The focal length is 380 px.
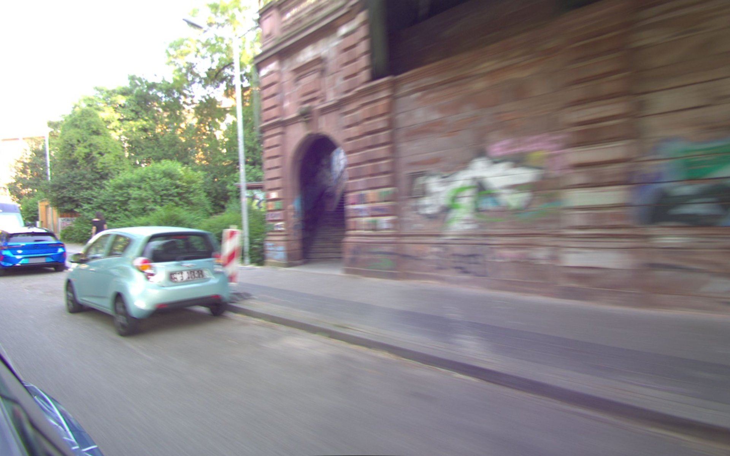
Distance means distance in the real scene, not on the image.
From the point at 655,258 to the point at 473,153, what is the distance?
323 centimetres

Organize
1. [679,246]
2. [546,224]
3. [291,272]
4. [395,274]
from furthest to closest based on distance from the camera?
1. [291,272]
2. [395,274]
3. [546,224]
4. [679,246]

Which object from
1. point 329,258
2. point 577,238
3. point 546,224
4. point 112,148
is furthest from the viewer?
point 112,148

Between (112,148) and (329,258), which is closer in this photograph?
(329,258)

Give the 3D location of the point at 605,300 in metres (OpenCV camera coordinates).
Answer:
(3.63, 1.06, 5.59)

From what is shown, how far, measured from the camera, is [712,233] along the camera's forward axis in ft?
16.2

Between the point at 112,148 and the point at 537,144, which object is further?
the point at 112,148

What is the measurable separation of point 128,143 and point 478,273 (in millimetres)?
33387

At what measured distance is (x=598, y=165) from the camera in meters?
5.67

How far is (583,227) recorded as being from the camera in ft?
19.1

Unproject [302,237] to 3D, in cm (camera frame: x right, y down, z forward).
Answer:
(-176, 33, 1181)

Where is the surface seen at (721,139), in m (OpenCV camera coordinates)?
(4.66, -1.09, 4.88)

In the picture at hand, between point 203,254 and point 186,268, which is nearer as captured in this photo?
point 186,268

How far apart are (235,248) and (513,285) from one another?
515 centimetres

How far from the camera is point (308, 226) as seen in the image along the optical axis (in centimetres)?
1303

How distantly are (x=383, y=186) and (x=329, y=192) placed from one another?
856cm

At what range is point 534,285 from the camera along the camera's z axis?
21.0 ft

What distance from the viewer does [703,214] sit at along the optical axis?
5.01 meters

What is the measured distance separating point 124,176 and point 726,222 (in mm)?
22997

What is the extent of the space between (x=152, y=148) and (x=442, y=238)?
32.1 m

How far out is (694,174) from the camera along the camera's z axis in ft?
16.6

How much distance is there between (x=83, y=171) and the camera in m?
21.4

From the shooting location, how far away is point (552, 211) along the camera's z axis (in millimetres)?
6267
